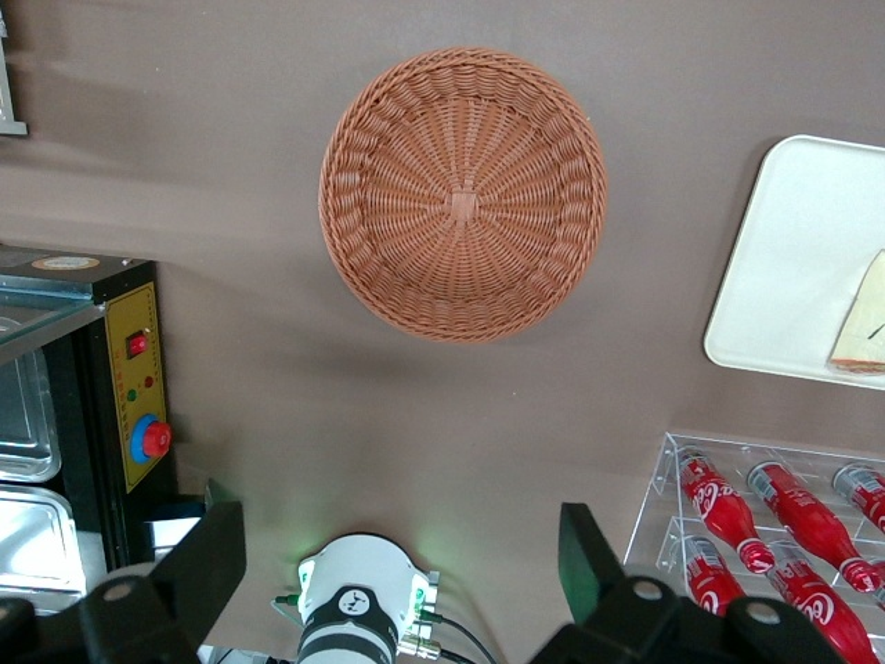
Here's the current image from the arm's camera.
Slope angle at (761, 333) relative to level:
0 degrees
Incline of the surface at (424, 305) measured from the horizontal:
50 degrees
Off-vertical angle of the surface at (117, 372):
2 degrees
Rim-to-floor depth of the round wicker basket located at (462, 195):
4.5 cm
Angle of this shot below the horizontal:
71 degrees
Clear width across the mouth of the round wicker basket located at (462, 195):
27.4 cm
